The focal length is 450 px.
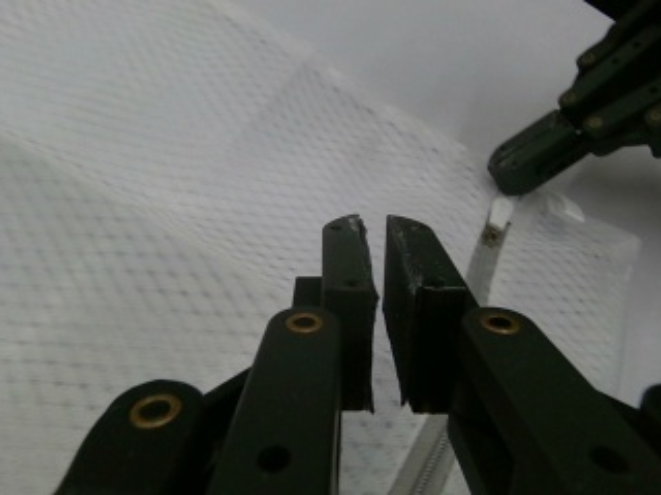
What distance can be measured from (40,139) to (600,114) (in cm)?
23.1

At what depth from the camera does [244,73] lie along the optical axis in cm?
22.2

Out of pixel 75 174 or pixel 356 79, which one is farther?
pixel 356 79

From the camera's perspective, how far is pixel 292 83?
228mm

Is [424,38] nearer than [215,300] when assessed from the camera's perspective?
No

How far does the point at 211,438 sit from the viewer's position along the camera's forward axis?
6.3 cm

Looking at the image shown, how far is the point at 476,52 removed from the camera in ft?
0.94

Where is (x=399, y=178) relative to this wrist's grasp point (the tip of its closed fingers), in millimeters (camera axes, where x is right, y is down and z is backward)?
(24, -36, -108)

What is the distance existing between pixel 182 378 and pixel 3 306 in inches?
2.48

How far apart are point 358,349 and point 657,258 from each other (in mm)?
245

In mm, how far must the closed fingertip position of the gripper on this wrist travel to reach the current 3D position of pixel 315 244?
80

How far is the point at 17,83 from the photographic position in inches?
7.25

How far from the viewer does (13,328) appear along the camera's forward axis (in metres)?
0.14

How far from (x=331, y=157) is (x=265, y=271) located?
2.70 inches

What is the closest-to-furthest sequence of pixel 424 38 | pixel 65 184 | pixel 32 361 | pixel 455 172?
pixel 32 361 → pixel 65 184 → pixel 455 172 → pixel 424 38

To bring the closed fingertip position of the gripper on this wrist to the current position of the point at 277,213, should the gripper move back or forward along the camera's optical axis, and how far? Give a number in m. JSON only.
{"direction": "forward", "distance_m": 0.079}

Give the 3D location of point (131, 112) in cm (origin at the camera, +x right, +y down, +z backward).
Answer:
(-8.6, -5.9, -19.3)

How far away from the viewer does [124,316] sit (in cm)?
15.4

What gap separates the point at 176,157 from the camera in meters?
0.19

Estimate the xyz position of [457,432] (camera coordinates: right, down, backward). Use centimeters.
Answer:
(2.2, 3.2, -7.7)

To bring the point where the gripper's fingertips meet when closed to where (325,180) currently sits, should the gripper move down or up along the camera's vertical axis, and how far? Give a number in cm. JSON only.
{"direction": "up", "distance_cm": 3.3}

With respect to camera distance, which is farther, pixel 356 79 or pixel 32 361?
pixel 356 79

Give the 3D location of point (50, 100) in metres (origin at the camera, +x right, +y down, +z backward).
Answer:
(-0.117, -0.062, -0.185)

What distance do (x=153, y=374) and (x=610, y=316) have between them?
0.678 ft

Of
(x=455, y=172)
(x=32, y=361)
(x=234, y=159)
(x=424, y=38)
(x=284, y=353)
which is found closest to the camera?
(x=284, y=353)

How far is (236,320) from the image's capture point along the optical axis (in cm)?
16.5

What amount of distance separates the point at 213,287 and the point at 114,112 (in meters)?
0.09
